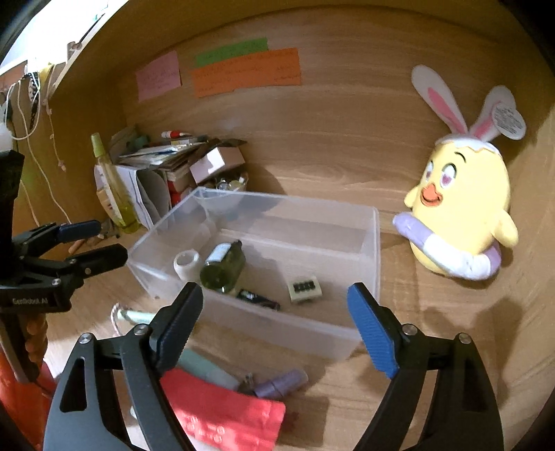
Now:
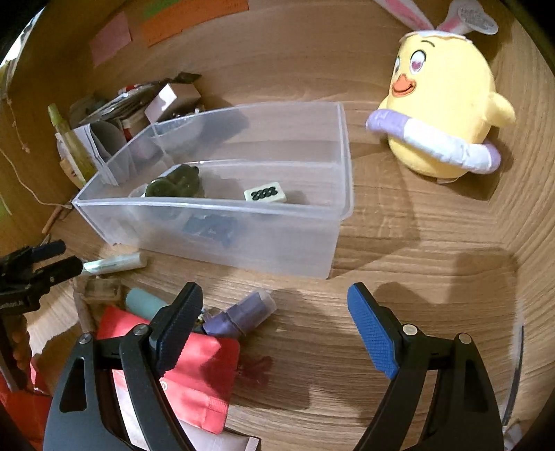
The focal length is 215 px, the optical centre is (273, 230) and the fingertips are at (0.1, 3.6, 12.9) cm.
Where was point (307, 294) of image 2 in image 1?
[331, 370]
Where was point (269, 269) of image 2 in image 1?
[302, 350]
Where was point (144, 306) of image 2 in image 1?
[196, 366]
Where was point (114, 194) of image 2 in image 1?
[161, 253]
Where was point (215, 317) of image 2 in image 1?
[263, 384]
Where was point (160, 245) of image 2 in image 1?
[207, 313]
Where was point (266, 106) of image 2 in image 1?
[309, 201]
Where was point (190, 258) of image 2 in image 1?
[235, 330]
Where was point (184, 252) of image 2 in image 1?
[229, 324]
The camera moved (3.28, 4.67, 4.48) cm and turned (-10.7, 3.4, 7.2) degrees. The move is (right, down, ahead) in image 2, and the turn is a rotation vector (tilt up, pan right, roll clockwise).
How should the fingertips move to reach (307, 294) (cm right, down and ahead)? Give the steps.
In image 1: (331, 370)
Lens distortion: too large to triangulate
Estimated depth: about 14.5 cm
Right of the camera: about 2.4 cm
Down from the camera: about 4.5 cm
Offset = (right, down, depth) - fingertips = (2.4, 4.5, 14.5) - (0.1, 3.6, 12.9) = (2.3, 0.9, 1.6) cm
Between the fingers? maybe
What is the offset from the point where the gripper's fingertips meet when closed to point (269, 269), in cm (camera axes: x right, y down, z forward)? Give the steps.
In image 1: (302, 350)
Lens distortion: too large to triangulate
Estimated depth: about 15.6 cm
Right of the camera = (x - centre x) * depth / focal length = (269 - 273) * 15.6 / 215 = -0.3 cm
Down from the camera = (y - centre y) * depth / focal length = (269 - 230) * 15.6 / 215 = 2.8 cm
Offset = (right, down, depth) - fingertips = (-0.3, 2.8, 15.6) - (0.1, 3.6, 12.9) = (-0.4, -0.8, 2.7) cm
Between the fingers? no
